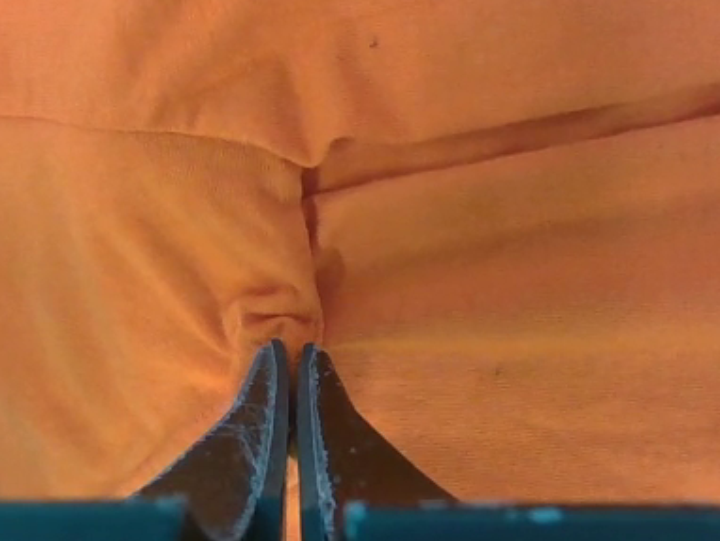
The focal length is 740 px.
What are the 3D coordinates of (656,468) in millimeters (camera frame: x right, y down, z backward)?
(59, 40, -152)

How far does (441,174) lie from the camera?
14.5cm

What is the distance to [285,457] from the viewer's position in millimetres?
91

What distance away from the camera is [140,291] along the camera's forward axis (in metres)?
0.173

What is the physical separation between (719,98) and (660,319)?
0.133 ft

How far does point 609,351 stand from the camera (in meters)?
0.147

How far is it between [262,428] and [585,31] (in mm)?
88

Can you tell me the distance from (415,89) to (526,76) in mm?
21

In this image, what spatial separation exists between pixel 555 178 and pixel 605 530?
11.2 centimetres

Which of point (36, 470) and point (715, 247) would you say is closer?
point (715, 247)

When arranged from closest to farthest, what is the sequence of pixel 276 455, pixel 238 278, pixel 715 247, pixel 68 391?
pixel 276 455, pixel 715 247, pixel 238 278, pixel 68 391

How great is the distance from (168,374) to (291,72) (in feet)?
0.266

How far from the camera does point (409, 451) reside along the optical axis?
167 mm

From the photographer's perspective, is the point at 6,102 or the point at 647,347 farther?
the point at 6,102

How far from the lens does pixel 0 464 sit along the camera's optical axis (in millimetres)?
216

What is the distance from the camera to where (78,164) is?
16.7 centimetres

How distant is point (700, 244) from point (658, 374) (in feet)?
0.089

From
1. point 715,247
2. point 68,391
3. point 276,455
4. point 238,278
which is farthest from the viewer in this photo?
point 68,391

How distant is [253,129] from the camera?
0.496 feet

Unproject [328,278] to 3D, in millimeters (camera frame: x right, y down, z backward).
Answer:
(-7, 2, -158)

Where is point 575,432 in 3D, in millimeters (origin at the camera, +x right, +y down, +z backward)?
(44, 33, -156)

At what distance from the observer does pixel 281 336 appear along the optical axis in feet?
0.532
